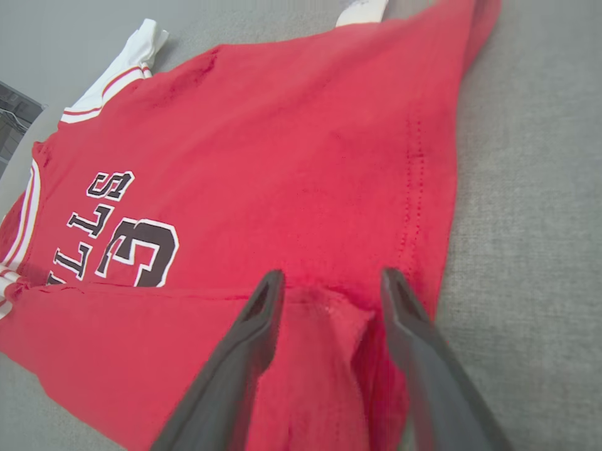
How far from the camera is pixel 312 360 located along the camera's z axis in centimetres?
10.9

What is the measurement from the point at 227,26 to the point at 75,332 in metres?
0.251

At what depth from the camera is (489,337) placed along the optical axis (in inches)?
3.50

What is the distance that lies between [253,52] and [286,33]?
0.093 ft

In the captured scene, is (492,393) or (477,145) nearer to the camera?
(492,393)

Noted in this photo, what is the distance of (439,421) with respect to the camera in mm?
56

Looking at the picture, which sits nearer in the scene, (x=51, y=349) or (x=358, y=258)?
(x=358, y=258)

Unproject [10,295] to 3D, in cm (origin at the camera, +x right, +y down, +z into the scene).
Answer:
(-23.0, 5.6, 25.3)

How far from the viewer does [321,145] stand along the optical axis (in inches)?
5.50

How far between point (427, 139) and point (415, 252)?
0.137 ft

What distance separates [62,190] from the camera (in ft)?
0.965

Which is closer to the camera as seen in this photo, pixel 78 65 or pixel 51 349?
pixel 51 349

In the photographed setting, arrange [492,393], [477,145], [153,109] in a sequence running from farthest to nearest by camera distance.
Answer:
1. [153,109]
2. [477,145]
3. [492,393]

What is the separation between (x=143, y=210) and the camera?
0.673 ft

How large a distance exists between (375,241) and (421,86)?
0.062 metres

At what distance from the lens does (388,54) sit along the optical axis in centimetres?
13.8

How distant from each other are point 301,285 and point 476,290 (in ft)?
0.212

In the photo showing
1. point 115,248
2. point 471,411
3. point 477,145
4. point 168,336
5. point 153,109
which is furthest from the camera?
point 153,109

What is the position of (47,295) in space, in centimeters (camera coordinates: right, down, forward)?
(-18.2, 5.0, 22.9)

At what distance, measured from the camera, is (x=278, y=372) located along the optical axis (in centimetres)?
11.5

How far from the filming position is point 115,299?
0.605 feet

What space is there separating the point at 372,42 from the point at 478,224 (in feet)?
0.314

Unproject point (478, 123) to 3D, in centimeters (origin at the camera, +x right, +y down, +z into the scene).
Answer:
(6.7, -3.9, 11.4)
